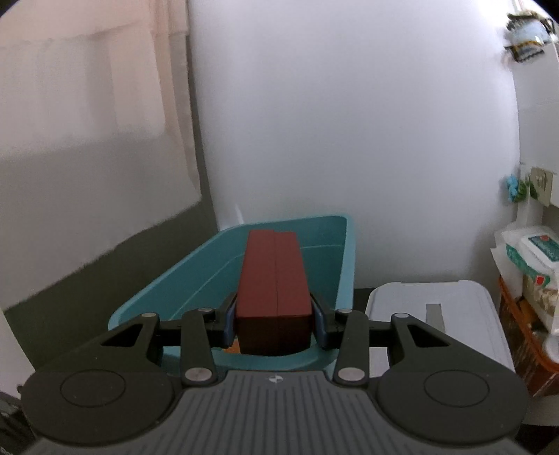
[request] Of the spot at (187, 272) and the spot at (226, 363), which lies nearer to the camera?
[reply] the spot at (226, 363)
[request] How do the white wall at (349, 123) and the dark red box at (274, 284) compare, which is closer to the camera?
[reply] the dark red box
[request] Say the depth of the teal bin at (196, 266).
[reply] around 30.4 cm
[request] Answer this for the image: the spot at (75, 370) closer to the camera than the white lid at (433, 315)? Return a boolean.
[reply] true
[request] How much distance separates the camera from the spot at (351, 50)?
[reply] around 33.2 cm
[request] What's the z-distance of the spot at (444, 131) from the camera?
[reply] around 32.5 cm
[request] Estimate depth: the spot at (491, 175).
[reply] around 31.4 cm
